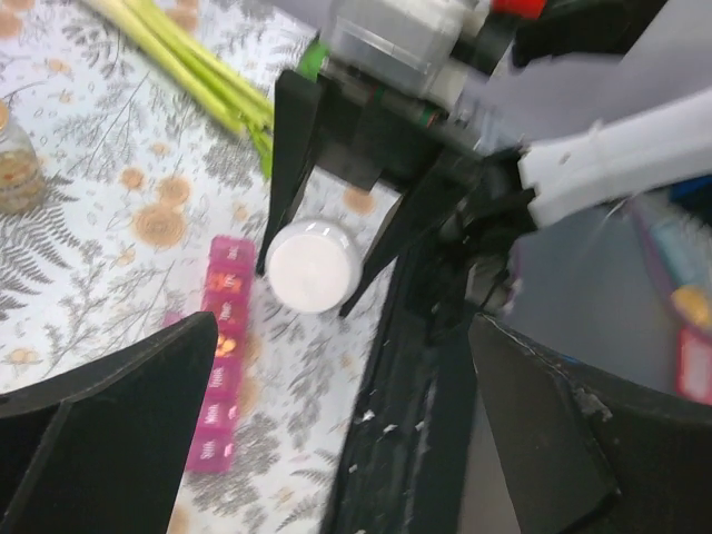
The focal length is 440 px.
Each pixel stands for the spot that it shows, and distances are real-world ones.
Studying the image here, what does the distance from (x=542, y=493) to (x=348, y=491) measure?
0.323m

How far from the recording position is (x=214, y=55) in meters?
0.517

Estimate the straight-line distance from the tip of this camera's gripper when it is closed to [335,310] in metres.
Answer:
0.296

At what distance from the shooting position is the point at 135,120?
0.443 meters

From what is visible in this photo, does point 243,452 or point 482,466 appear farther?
point 482,466

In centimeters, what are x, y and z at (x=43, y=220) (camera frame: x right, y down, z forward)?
(-26.1, -4.3, 37.1)

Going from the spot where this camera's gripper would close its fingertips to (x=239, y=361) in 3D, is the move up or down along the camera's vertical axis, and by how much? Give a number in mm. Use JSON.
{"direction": "down", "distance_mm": 58}

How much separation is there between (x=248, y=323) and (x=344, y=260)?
226 millimetres

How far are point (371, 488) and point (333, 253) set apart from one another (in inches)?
10.93

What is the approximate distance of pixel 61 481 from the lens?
70 mm

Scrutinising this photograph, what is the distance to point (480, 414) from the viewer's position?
1.512 feet

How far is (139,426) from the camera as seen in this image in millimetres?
96

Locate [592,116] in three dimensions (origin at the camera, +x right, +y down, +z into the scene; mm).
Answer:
(368, -232, 648)

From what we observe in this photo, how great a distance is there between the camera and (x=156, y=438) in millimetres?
104

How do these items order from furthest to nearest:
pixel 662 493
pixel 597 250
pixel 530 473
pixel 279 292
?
1. pixel 597 250
2. pixel 279 292
3. pixel 530 473
4. pixel 662 493

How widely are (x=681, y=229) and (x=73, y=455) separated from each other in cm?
91.5

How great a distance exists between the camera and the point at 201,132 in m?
0.467

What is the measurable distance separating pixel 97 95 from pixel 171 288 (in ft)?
0.729

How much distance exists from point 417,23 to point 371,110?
6.5cm

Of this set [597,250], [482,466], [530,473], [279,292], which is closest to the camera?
[530,473]

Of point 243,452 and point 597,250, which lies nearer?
point 243,452

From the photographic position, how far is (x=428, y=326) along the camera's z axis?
0.479 metres

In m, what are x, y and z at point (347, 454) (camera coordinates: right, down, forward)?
(0.000, 0.166, 0.395)

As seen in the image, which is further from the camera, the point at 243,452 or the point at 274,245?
the point at 243,452

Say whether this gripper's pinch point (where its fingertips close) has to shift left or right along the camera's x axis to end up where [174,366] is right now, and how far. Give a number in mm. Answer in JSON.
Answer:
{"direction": "left", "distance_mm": 44}

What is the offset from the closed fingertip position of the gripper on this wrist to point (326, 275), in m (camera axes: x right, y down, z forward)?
(-0.008, -0.016, 0.055)

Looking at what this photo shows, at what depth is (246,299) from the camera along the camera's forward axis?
39.0cm
